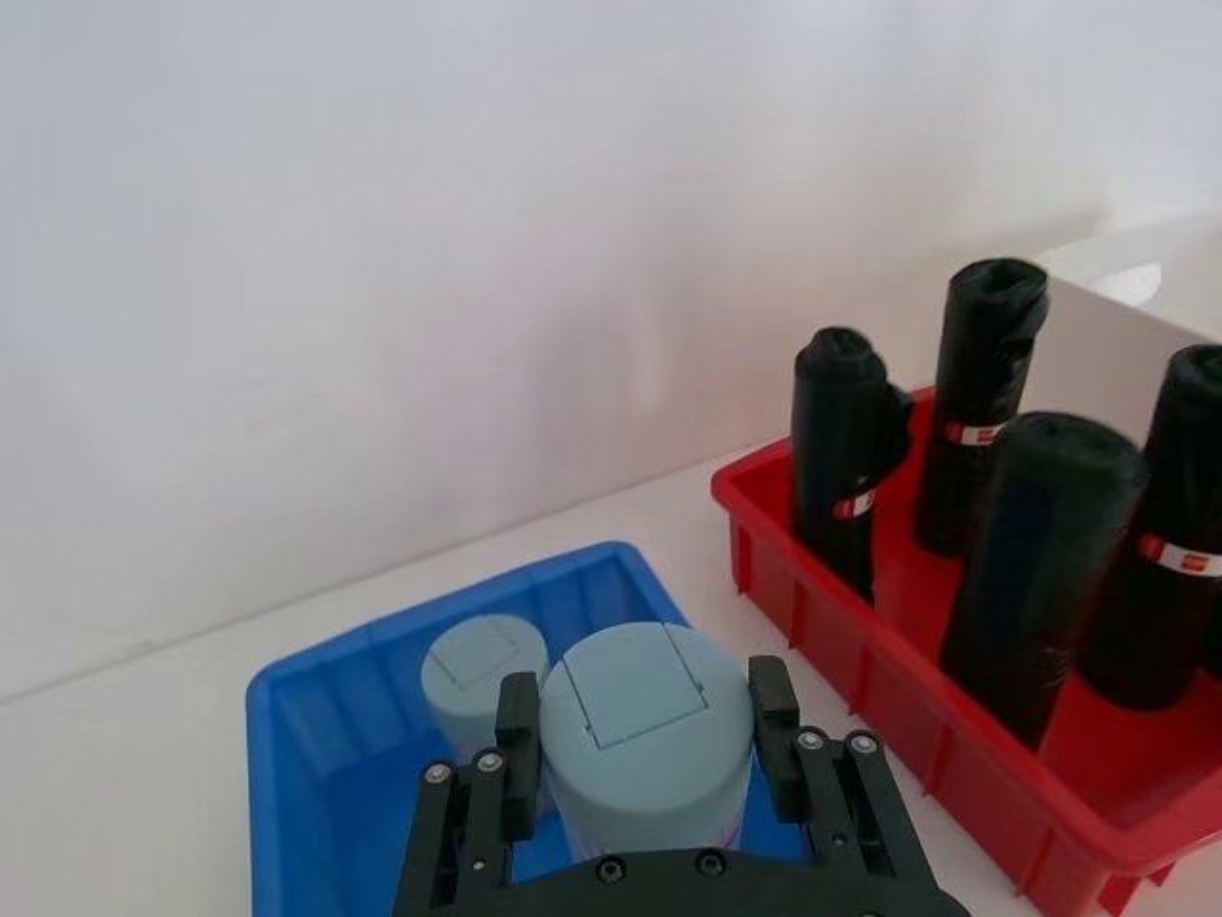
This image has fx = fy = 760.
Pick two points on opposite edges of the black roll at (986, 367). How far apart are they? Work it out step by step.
Physical span ≈ 15.9 cm
Edge pixels: (958, 553), (1004, 258)
Apparent span = √((1004 − 958)² + (553 − 258)²) = 299 px
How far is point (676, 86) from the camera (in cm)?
38.9
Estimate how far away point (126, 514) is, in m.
0.375
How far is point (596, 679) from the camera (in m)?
0.182
